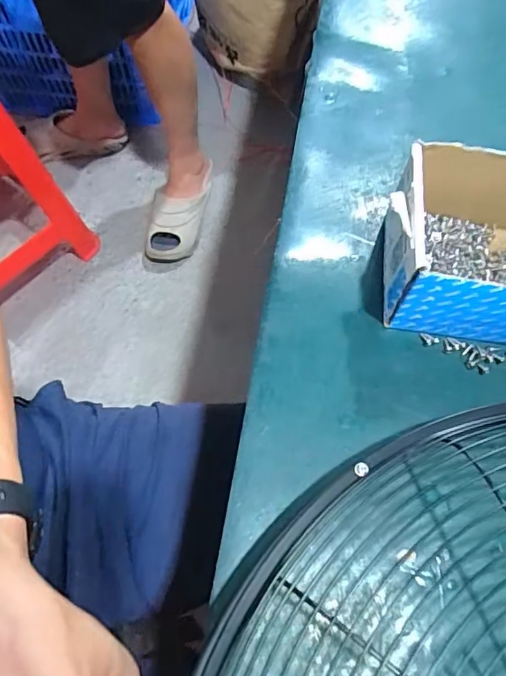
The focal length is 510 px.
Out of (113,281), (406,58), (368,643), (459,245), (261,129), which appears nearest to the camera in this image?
(368,643)

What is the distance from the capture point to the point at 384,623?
0.271 meters

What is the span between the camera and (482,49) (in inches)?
18.90

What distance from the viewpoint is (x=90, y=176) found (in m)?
1.353

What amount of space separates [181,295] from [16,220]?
45.3 centimetres

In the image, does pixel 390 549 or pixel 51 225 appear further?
pixel 51 225

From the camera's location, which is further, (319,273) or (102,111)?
(102,111)

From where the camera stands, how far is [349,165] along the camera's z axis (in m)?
0.408

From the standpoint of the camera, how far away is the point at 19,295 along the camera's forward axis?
120.5 cm

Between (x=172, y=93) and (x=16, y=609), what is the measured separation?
3.288ft

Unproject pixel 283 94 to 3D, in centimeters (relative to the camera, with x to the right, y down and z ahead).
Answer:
(8.2, -61.8, 127.6)

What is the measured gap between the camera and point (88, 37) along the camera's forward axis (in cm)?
100.5

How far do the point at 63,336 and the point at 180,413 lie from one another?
711mm

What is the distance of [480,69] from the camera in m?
0.467

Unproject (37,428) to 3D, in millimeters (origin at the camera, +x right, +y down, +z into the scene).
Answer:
(-188, 79, 465)

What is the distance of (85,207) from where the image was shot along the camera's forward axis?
1.322 metres

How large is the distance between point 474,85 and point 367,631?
460 mm

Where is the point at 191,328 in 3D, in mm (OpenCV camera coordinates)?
(-138, -24, 1182)

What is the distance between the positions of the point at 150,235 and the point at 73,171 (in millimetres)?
327

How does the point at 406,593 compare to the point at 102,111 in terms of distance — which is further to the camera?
the point at 102,111

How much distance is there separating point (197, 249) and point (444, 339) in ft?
3.128

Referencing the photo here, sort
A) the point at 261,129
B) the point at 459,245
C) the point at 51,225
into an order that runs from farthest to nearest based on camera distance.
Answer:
the point at 261,129 → the point at 51,225 → the point at 459,245

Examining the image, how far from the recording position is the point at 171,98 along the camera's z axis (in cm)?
103.6
